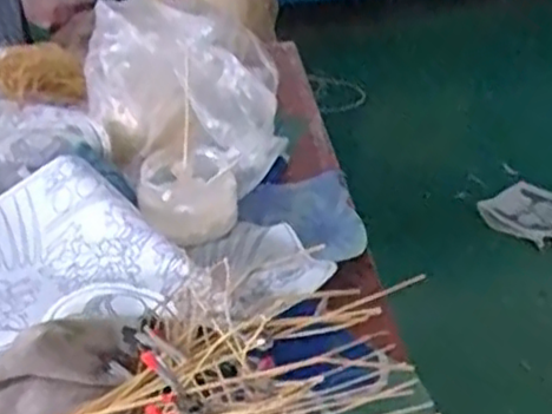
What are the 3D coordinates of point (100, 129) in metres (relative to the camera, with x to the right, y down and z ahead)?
(-0.220, -0.098, 0.984)

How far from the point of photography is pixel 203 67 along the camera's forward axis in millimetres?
963

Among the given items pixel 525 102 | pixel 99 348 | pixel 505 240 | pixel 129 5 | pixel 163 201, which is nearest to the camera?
pixel 99 348

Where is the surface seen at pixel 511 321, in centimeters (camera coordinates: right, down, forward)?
(58.2, 28.4, 201.1)

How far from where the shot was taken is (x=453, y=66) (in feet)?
7.926

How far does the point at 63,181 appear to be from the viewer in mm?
865

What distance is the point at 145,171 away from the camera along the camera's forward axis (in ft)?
2.925

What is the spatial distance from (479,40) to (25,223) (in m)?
1.891

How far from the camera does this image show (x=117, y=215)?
822 millimetres

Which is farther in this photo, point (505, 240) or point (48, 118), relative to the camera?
point (505, 240)

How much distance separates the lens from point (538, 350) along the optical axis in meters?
2.009

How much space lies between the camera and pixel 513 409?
202.2 cm

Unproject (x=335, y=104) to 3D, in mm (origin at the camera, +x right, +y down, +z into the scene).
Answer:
(179, -310, 2426)

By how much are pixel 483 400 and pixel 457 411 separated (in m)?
0.079

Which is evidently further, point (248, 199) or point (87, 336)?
point (248, 199)

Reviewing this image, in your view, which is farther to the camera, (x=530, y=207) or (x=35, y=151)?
(x=530, y=207)

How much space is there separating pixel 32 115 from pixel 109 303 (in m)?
0.420

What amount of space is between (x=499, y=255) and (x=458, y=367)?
0.998ft

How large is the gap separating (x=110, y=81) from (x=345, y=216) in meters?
0.338

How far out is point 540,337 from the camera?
2.009 metres

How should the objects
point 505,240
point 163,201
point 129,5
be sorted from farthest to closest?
point 505,240
point 129,5
point 163,201

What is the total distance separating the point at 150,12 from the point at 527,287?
135.6 centimetres

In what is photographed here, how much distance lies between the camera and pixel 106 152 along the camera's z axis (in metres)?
0.959
